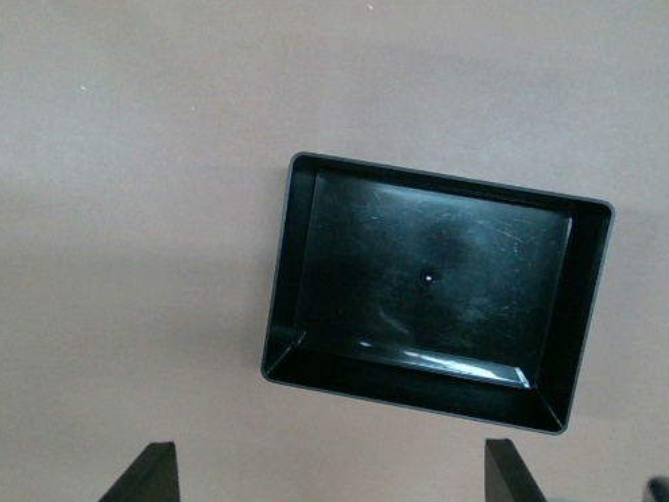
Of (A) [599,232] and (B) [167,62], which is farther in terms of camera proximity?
(B) [167,62]

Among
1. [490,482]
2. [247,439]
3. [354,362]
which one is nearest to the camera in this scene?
[490,482]

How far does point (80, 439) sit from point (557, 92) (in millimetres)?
747

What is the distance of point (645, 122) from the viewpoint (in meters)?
0.564

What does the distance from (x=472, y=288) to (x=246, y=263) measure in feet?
0.913

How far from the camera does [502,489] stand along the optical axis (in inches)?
4.89

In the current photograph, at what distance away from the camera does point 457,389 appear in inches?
23.30

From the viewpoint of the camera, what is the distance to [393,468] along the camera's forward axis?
2.144 ft

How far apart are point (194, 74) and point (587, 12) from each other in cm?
45.6

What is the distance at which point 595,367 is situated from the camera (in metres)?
0.603

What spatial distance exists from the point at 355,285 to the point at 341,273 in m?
0.022

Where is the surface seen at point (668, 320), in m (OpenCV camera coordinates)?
(0.391, 0.081, 0.583)

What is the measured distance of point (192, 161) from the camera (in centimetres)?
65.1

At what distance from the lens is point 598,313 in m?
0.596

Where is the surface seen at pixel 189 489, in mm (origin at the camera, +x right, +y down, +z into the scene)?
(-192, 317, 697)

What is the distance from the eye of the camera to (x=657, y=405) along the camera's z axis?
1.949 feet

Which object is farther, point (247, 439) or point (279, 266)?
point (247, 439)

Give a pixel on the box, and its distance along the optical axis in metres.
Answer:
(582, 324), 0.521 metres
